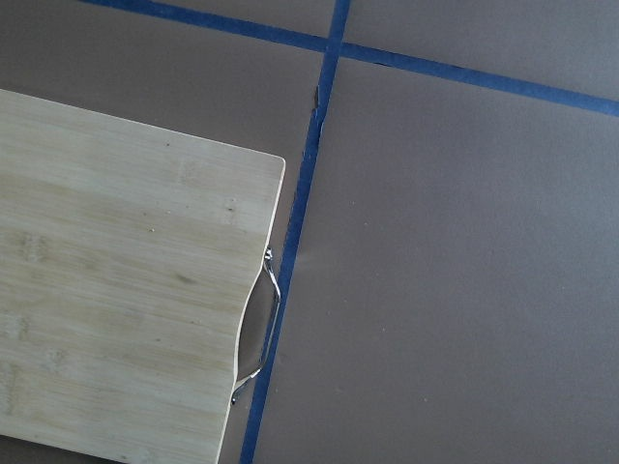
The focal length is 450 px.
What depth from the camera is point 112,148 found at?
0.310m

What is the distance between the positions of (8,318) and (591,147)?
0.437 metres

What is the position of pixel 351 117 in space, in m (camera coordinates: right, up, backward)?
(0.029, 0.081, -0.322)

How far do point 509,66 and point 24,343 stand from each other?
399mm

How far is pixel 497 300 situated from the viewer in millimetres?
333

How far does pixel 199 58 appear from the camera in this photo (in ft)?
1.042

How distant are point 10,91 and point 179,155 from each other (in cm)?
12.5

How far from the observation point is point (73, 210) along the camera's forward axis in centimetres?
31.1

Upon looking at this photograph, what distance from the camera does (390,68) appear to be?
1.050ft

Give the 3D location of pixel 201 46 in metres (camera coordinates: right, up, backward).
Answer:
(-0.077, 0.130, -0.317)

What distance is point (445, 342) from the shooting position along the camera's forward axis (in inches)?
13.15

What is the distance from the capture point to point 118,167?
311 mm

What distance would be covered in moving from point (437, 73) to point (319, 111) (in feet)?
0.291

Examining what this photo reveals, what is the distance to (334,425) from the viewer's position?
33.6 centimetres

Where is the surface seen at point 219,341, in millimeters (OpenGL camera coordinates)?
(-66, -80, -320)

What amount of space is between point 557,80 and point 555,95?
0.010m

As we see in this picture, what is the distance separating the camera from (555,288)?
333 mm

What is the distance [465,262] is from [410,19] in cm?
18.0
